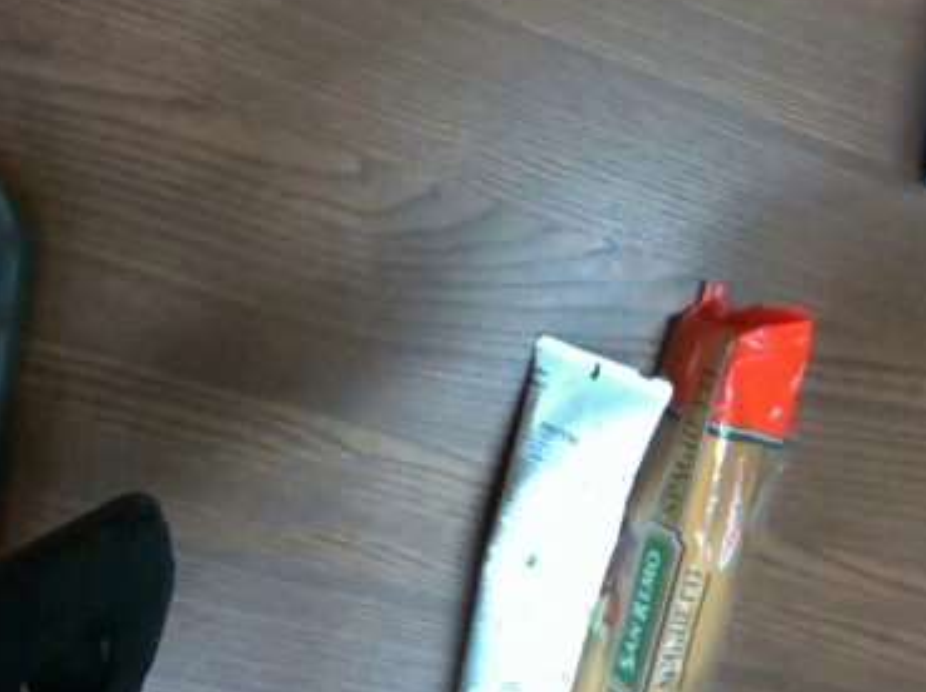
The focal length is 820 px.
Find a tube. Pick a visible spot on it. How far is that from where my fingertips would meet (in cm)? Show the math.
Where the fingertips would meet: pixel (578, 542), depth ≈ 9.5 cm
Tube: pixel (596, 404), depth ≈ 37.9 cm
Ahead = object depth - fingertip depth = 37.9 - 9.5 = 28.4 cm
Right of the fingertips ≈ 0.5 cm
Down from the fingertips ≈ 3.6 cm
Distance = √(ahead² + right² + down²) = √(28.4² + 0.5² + 3.6²) = 28.6 cm
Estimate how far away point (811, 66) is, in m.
0.444
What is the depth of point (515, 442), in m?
0.389
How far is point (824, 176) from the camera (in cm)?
44.5
